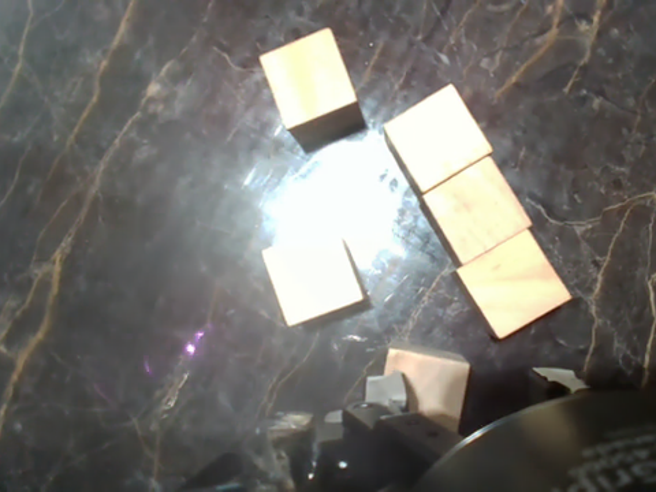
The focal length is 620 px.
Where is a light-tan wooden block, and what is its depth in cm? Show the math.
Pixel: (438, 141)
Endpoints: (400, 160), (472, 117)
Size in pixels = √((472 − 400)² + (160 − 117)²) = 84 px
Physical size ≈ 3.1 cm
Distance from the camera = focal length × physical size ÷ size in pixels = 620 × 3.1 ÷ 84 = 22.9 cm
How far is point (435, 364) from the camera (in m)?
0.220
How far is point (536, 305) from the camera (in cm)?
22.2
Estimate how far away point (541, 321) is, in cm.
24.9
